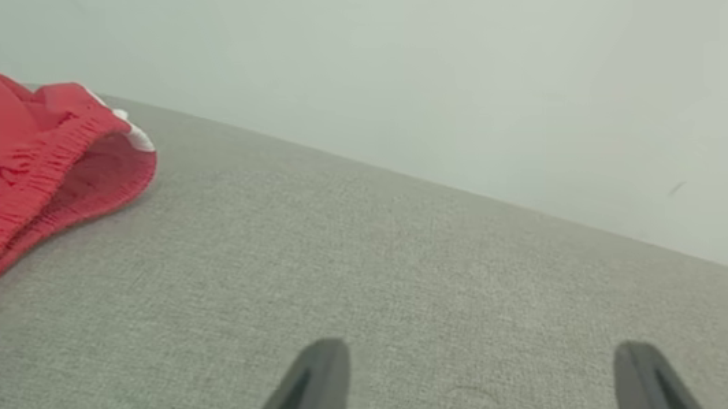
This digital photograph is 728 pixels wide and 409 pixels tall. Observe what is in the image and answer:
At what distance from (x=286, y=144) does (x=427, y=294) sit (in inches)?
8.10

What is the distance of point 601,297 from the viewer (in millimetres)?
351

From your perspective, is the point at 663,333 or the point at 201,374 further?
the point at 663,333

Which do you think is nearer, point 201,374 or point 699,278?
point 201,374

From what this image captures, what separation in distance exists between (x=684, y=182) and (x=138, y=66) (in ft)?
1.74

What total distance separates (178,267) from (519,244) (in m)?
0.20

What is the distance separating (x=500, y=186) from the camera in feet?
2.17

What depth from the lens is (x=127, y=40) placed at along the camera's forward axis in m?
0.67

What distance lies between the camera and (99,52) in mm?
676

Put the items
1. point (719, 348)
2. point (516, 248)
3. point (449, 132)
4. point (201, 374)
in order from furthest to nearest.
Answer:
point (449, 132) > point (516, 248) > point (719, 348) > point (201, 374)

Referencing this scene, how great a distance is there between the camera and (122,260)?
30.3cm

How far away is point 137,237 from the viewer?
32.1cm

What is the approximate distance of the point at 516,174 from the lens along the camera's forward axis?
65.7cm

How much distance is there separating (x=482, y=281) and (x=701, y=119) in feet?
1.28

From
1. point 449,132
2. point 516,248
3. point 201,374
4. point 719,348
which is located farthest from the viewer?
point 449,132

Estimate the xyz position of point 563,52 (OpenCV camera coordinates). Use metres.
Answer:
(0.180, -0.136, 0.612)

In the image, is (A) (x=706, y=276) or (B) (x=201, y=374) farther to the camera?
(A) (x=706, y=276)

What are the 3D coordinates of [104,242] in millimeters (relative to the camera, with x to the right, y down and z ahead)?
(-114, 18, 313)

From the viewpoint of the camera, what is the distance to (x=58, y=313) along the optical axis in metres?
0.27

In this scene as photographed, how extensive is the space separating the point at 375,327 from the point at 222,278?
0.07 metres

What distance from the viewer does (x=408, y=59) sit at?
0.64m

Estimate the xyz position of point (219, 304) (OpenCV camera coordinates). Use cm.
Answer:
(-5.9, 4.2, 28.3)

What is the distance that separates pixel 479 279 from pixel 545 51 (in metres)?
0.34
